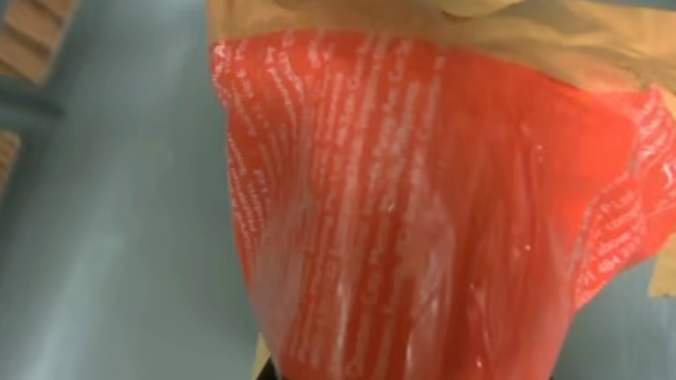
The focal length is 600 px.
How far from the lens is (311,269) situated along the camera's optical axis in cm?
6.2

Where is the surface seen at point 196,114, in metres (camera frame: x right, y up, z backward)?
(-0.029, 0.016, -0.124)

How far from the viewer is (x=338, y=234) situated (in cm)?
6.1

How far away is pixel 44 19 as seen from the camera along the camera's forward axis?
0.109m

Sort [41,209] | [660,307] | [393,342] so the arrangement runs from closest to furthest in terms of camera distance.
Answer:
1. [393,342]
2. [660,307]
3. [41,209]

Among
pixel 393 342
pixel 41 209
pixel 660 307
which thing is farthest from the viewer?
pixel 41 209

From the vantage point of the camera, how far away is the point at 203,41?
0.123m

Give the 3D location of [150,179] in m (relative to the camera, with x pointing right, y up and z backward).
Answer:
(-0.038, 0.002, -0.125)

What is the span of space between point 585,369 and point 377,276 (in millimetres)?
65

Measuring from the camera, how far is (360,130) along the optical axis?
6.1cm

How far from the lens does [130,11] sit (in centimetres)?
11.9

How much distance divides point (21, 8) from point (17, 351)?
69 mm

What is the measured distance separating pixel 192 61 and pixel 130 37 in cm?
1.2

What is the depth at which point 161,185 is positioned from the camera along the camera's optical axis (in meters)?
0.125

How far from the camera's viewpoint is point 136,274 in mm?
127

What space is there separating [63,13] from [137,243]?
0.154ft

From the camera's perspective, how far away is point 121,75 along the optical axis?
0.399 feet

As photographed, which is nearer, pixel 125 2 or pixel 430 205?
pixel 430 205

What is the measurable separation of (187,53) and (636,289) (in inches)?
3.81

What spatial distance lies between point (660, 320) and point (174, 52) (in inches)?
4.16

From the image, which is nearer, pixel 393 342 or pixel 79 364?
pixel 393 342

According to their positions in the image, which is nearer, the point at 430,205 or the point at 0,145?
the point at 430,205

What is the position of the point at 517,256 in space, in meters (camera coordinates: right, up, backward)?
(0.018, -0.007, -0.059)
